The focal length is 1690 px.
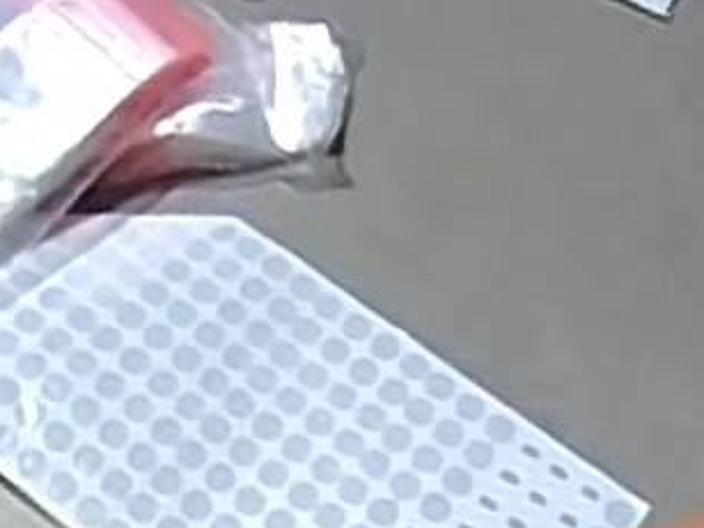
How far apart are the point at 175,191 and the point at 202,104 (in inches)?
1.25

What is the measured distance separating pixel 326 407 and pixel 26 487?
9.9cm

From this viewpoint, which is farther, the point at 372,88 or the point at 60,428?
the point at 372,88

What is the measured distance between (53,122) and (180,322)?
78 millimetres

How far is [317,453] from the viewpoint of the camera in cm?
54.2

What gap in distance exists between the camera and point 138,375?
0.544 metres

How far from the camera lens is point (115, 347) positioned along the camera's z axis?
0.547 m

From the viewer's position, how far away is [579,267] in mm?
593

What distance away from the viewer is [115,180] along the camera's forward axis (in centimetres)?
58.3

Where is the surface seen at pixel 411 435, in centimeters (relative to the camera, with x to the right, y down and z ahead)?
(1.9, 5.5, 54.8)

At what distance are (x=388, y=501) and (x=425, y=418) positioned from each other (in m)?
0.032

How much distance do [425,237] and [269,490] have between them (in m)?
0.112

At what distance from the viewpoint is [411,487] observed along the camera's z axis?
21.16 inches

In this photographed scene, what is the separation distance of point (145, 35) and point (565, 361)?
0.589 feet

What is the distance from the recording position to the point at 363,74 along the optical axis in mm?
618

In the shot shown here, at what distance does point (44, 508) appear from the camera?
52.1 cm

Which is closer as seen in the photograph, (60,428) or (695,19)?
(60,428)

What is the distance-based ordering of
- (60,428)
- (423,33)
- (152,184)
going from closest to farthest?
1. (60,428)
2. (152,184)
3. (423,33)

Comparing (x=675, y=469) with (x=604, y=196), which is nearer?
(x=675, y=469)

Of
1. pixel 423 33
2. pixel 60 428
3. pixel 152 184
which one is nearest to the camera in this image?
pixel 60 428

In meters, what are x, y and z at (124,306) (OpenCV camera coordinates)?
(-0.075, 0.014, 0.556)

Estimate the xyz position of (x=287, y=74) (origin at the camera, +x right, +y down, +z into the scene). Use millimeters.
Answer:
(-23, -68, 611)

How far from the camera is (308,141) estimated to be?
1.973ft
